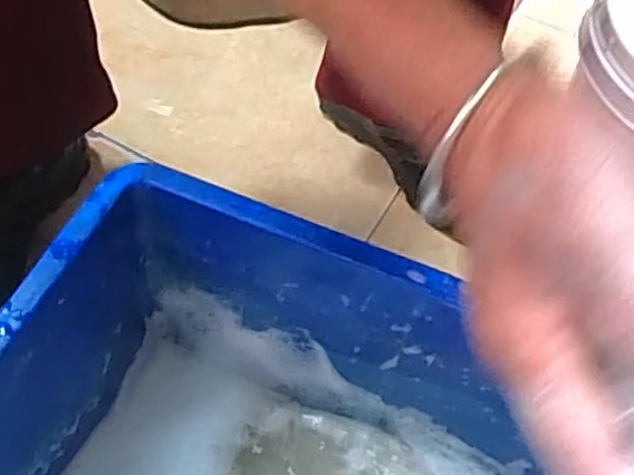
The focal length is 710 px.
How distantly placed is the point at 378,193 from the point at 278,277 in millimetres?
317

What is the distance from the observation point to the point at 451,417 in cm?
50.7

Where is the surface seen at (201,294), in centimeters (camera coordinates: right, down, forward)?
(-8.5, 4.3, 50.8)

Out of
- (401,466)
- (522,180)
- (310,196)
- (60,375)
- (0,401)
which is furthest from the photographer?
(310,196)

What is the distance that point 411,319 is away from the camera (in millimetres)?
433

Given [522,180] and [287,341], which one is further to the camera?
[287,341]

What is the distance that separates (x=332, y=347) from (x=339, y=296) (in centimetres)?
6.0

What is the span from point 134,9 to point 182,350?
1.560 ft

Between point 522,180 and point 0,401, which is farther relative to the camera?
point 0,401

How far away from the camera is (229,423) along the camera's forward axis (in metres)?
0.553

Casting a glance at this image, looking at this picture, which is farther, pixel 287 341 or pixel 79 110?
pixel 79 110

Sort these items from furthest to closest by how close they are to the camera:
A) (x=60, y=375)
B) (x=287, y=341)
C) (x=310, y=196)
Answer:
(x=310, y=196), (x=287, y=341), (x=60, y=375)

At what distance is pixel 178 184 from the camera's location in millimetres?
433

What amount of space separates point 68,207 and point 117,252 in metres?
0.298

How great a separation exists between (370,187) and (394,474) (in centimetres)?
31.1

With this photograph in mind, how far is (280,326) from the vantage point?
1.611ft

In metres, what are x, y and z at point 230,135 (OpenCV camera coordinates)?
(-0.098, -0.112, 0.781)

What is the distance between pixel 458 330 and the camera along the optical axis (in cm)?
42.1

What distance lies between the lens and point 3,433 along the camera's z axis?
0.382 meters

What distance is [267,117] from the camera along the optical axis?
0.803m

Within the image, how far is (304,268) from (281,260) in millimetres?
15

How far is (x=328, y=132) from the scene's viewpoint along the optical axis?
0.791 meters

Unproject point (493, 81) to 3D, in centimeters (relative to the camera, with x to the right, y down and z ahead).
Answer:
(5.2, -4.6, 21.9)
